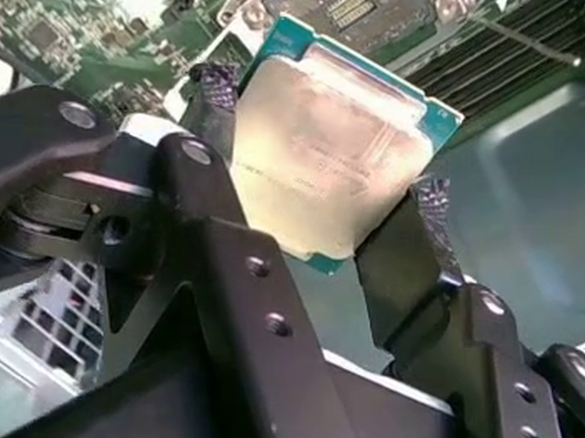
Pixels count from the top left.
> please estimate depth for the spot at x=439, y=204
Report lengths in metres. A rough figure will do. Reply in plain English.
Measured from the camera, the spot at x=439, y=204 is 0.15 m away.
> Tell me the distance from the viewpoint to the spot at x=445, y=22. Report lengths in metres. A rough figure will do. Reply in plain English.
The spot at x=445, y=22 appears at a camera distance of 0.29 m.
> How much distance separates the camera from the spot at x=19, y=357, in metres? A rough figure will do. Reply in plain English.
From the viewpoint of this photo, the spot at x=19, y=357 is 0.31 m away.
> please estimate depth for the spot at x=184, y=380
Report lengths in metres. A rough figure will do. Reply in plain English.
The spot at x=184, y=380 appears at a camera distance of 0.07 m.
